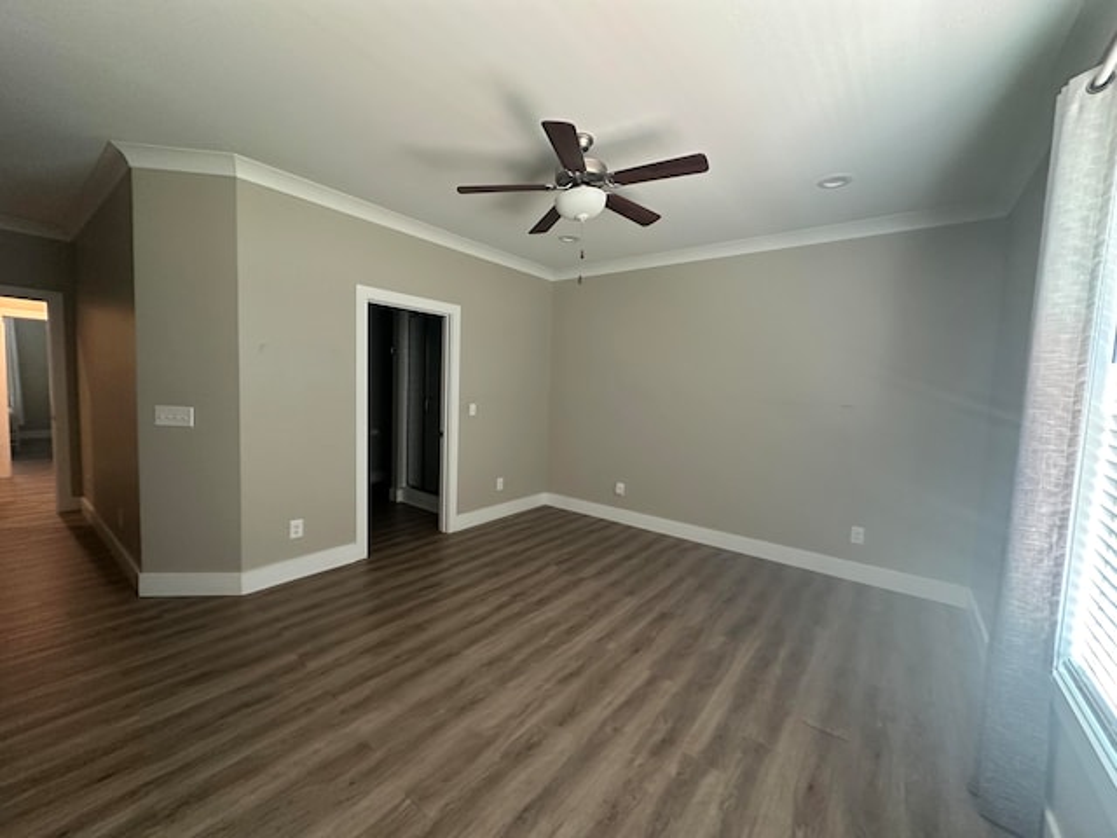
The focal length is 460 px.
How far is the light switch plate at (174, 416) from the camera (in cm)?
288.7
